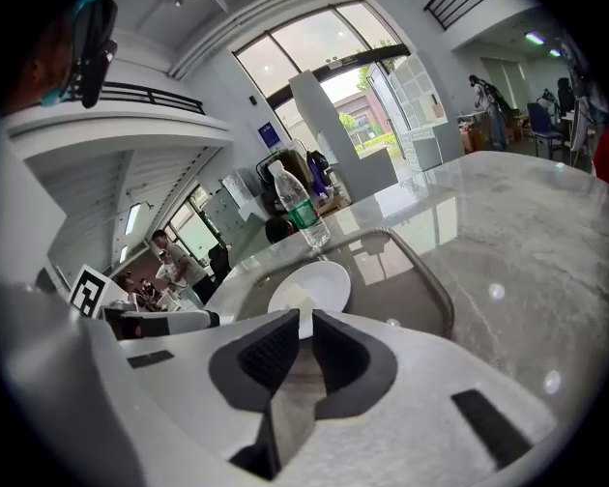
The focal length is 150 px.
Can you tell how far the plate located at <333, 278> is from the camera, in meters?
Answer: 0.25
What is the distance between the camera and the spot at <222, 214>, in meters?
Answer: 2.95
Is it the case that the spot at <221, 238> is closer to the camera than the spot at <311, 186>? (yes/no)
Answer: no
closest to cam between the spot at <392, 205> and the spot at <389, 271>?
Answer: spot at <389, 271>
